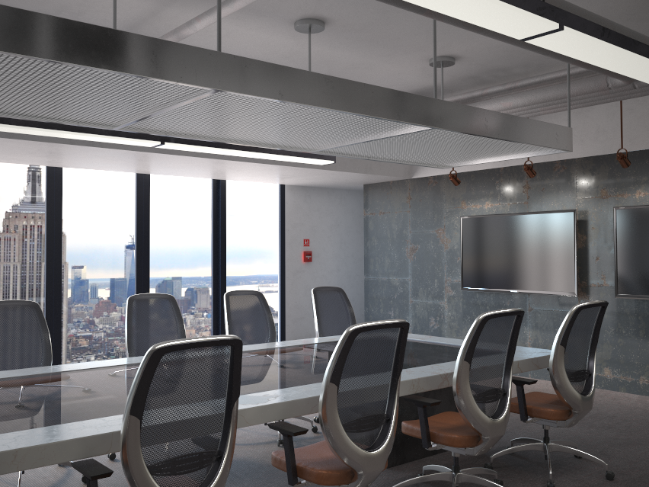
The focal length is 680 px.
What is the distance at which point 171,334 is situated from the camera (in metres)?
5.39

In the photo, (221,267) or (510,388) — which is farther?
(221,267)

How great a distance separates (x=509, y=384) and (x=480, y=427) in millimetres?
359

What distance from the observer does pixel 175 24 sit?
5.48m

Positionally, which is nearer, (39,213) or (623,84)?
(623,84)

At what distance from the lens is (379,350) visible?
3276mm

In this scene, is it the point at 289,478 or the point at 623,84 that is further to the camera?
the point at 623,84

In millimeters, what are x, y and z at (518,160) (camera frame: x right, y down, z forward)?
(2346, -1005, 8140)

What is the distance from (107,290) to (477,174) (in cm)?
498

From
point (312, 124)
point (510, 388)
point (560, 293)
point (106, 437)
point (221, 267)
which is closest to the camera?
point (106, 437)

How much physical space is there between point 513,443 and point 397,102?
262 centimetres

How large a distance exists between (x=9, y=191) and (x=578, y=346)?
21.5 feet

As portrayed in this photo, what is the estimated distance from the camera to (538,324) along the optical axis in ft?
26.0

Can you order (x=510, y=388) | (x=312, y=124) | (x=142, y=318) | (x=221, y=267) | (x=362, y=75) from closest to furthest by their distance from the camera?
(x=510, y=388) → (x=312, y=124) → (x=142, y=318) → (x=362, y=75) → (x=221, y=267)

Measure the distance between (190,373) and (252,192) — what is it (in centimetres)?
757

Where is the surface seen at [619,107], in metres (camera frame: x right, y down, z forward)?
(3.15, -1.45, 7.16)

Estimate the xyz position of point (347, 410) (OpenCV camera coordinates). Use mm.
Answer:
(111, 793, 3224)

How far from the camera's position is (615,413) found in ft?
20.3

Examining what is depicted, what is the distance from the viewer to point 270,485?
4339 millimetres

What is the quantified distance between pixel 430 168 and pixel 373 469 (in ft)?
21.4

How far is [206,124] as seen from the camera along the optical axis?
4371 millimetres

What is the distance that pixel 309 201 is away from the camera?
35.1 ft

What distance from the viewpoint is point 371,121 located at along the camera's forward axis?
4.29 meters
